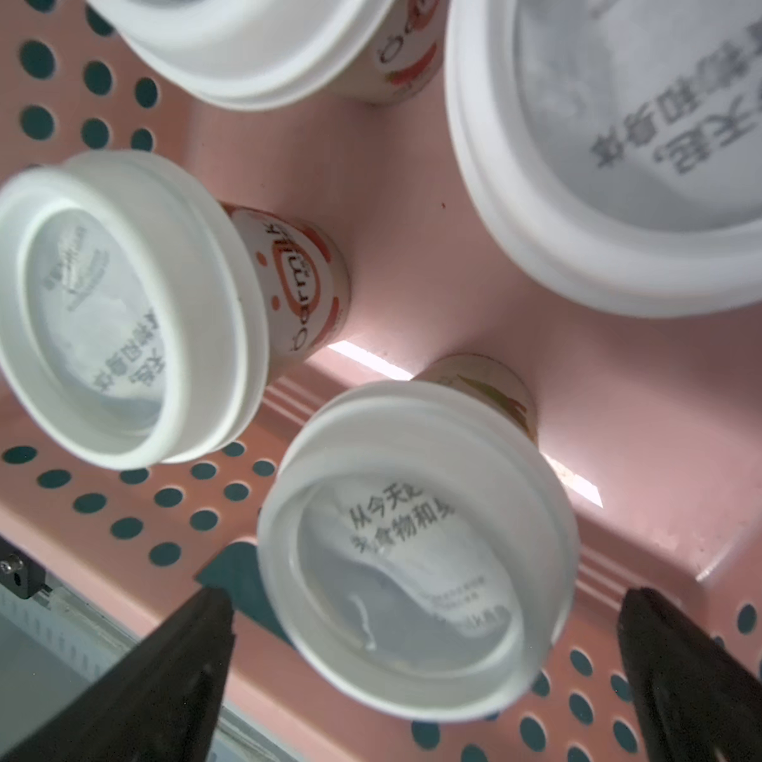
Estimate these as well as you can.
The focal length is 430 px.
Operator: How far to the side of the end effector does the cup @ 389,528 lie, in centimetres?
Robot: left: 0.6 centimeters
Operator: Using the camera on my hand, how far up or down is the cup @ 389,528 from where I point, in centimetres?
Robot: up: 2.3 centimeters
Operator: Find the depth of the cup @ 389,528. (Unit: centimetres)
Robot: 8.6 centimeters
